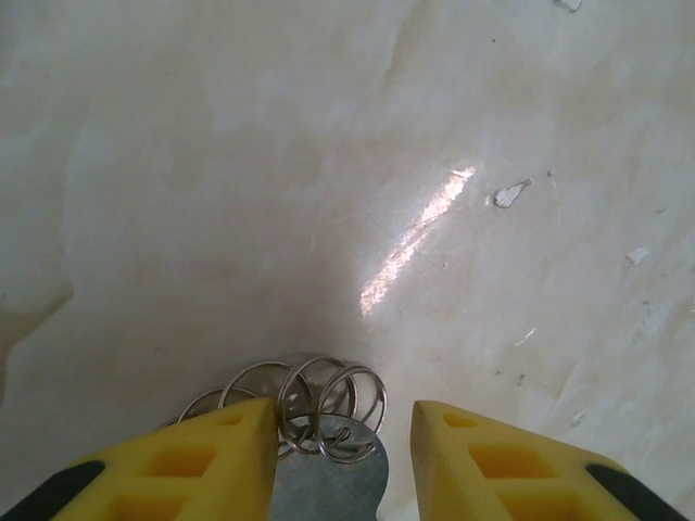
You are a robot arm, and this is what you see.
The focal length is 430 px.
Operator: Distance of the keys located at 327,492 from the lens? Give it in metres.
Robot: It's 0.107m away.
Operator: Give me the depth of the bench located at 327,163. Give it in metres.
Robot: Around 0.096m.
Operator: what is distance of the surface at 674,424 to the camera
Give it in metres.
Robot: 0.157m, roughly.
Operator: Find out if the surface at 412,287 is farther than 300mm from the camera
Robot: no
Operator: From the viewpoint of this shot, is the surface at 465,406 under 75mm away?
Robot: no
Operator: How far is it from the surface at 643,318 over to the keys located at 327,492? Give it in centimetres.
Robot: Just about 11.5cm.
